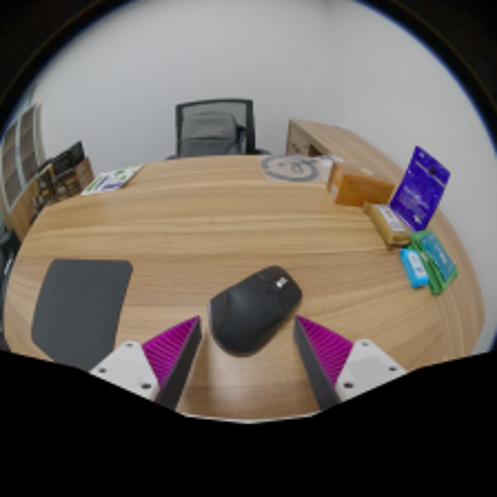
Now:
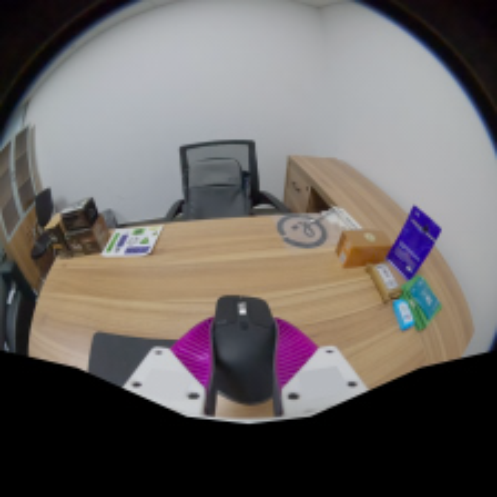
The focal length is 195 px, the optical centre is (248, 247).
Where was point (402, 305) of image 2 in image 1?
[412, 254]
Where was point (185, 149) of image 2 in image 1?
[181, 107]
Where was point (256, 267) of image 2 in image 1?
[228, 193]
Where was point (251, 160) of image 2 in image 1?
[249, 118]
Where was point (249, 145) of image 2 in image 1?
[247, 104]
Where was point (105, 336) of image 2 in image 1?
[60, 262]
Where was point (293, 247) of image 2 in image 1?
[276, 179]
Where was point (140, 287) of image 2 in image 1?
[104, 214]
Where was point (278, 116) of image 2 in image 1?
[282, 84]
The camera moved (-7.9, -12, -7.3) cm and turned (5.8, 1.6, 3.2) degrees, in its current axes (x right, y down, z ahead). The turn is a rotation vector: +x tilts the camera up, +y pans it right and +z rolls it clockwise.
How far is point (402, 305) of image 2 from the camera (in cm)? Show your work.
Same point in image 1: (412, 254)
Lens distortion: too large to triangulate
Depth ~ 35.1 cm
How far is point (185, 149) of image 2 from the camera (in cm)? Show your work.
Same point in image 1: (181, 107)
Lens distortion: too large to triangulate
Depth ~ 93.2 cm
